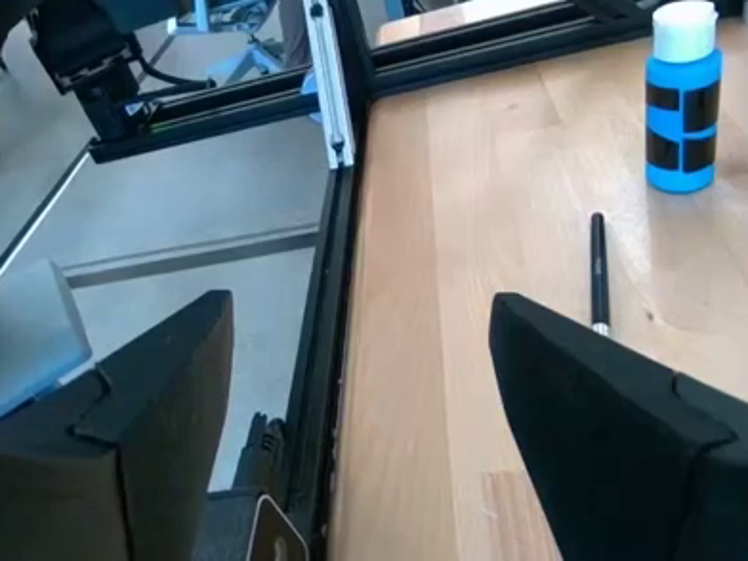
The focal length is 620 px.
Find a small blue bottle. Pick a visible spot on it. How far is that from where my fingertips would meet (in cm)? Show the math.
Where the fingertips would meet: at (370, 319), depth ≈ 10.9 cm
Small blue bottle: at (684, 63), depth ≈ 30.4 cm
Ahead = object depth − fingertip depth = 30.4 − 10.9 = 19.5 cm
Right of the fingertips ≈ 17.4 cm
Down from the fingertips ≈ -9.2 cm
Straight-line distance = √(ahead² + right² + down²) = √(19.5² + 17.4² + (-9.2)²) = 27.7 cm
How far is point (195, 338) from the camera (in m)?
0.085
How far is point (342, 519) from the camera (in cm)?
25.4
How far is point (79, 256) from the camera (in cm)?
216.5
